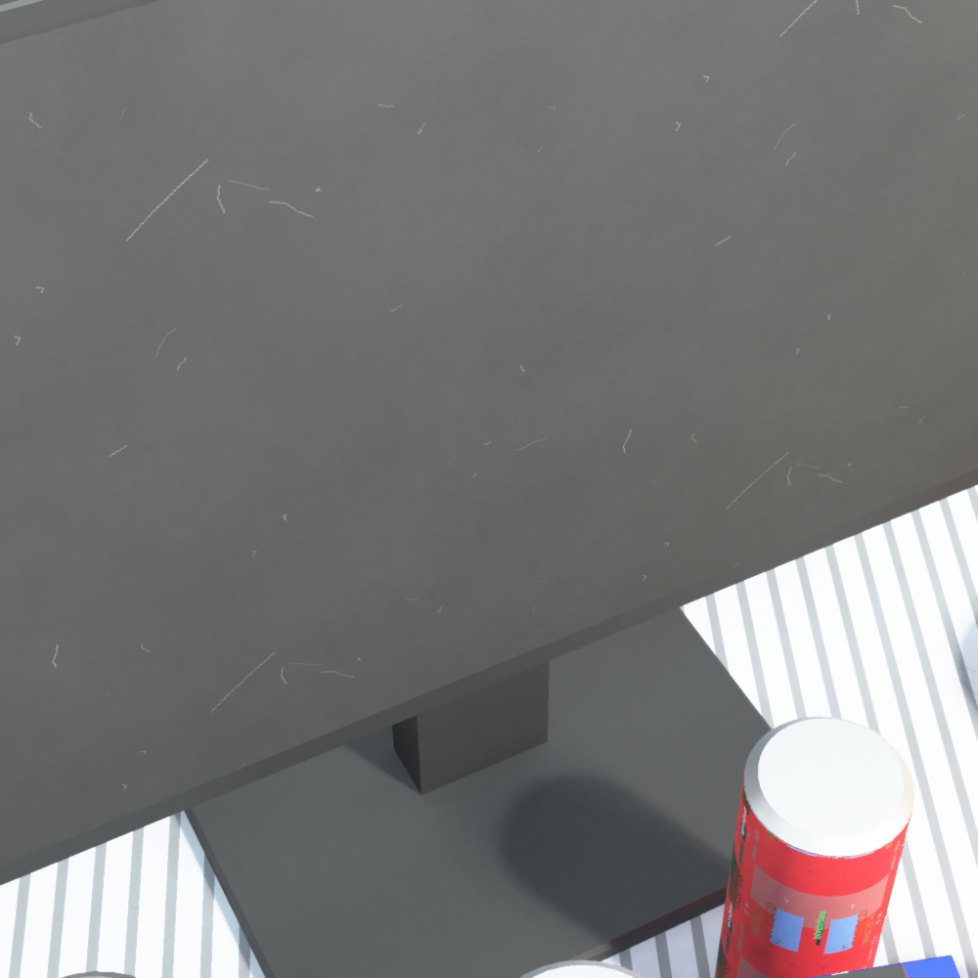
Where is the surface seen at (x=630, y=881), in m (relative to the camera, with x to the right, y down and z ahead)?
(0.052, 0.145, 0.741)

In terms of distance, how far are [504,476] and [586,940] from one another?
0.611 ft

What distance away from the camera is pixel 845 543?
34.23 inches

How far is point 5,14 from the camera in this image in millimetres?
455

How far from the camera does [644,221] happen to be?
1.966ft

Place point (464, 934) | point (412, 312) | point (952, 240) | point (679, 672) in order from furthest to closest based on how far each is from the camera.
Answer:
point (679, 672)
point (464, 934)
point (952, 240)
point (412, 312)

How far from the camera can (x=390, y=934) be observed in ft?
2.382

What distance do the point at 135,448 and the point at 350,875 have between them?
0.243 m

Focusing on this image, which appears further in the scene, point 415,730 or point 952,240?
point 415,730

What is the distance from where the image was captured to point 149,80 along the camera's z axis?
19.08 inches

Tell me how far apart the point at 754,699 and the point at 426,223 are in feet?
1.063

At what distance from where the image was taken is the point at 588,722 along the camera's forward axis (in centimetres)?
79.1

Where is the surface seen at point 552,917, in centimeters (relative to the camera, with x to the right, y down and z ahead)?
(2.3, 15.7, 73.0)

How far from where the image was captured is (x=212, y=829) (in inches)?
29.83

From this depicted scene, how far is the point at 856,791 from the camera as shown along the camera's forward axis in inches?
24.33

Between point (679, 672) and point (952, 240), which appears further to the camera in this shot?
point (679, 672)

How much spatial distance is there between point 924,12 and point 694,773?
31.3 centimetres

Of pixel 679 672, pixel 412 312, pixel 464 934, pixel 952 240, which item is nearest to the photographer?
pixel 412 312

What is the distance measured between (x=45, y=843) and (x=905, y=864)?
1.049 feet

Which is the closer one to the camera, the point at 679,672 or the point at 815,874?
the point at 815,874

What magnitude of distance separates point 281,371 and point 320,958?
25.2 centimetres

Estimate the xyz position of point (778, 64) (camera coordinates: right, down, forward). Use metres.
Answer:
(0.084, -0.124, 0.582)

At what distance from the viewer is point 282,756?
693 millimetres
